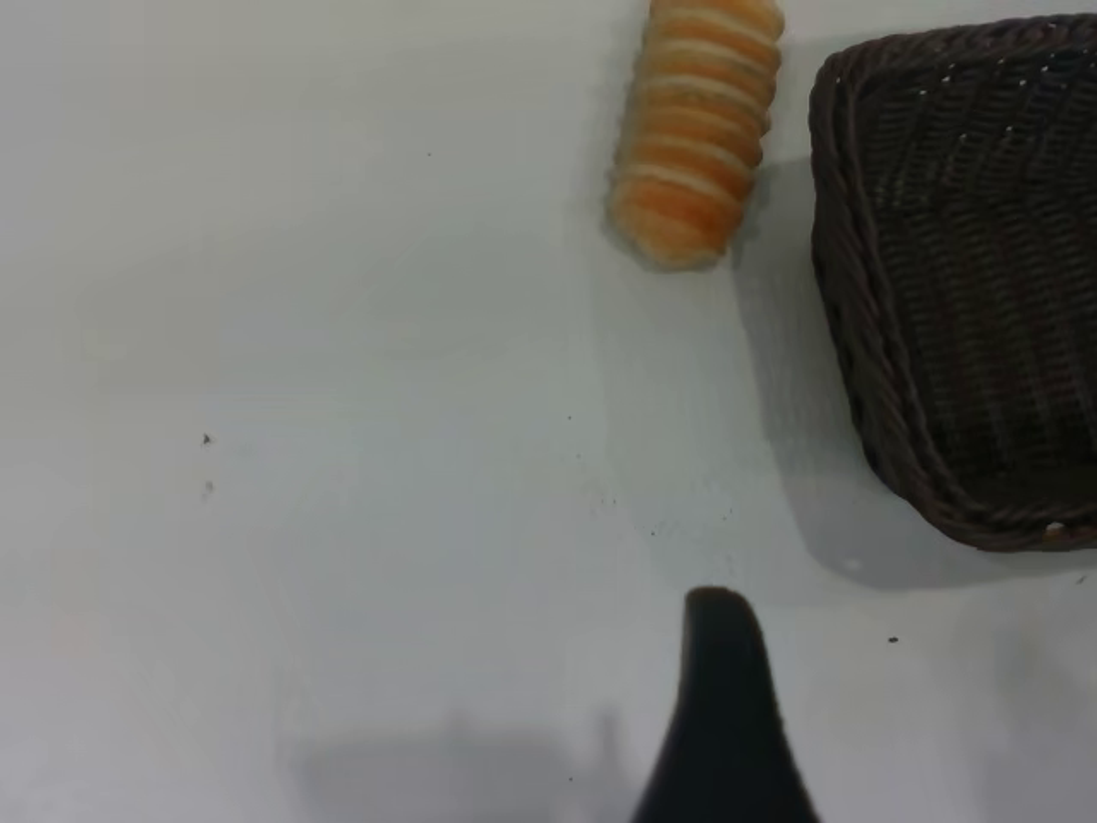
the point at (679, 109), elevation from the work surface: 0.037 m
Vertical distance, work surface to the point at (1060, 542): 0.092 m
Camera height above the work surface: 0.436 m
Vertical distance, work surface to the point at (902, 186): 0.024 m
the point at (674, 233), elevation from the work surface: 0.028 m
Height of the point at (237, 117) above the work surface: 0.000 m
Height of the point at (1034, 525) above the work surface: 0.101 m
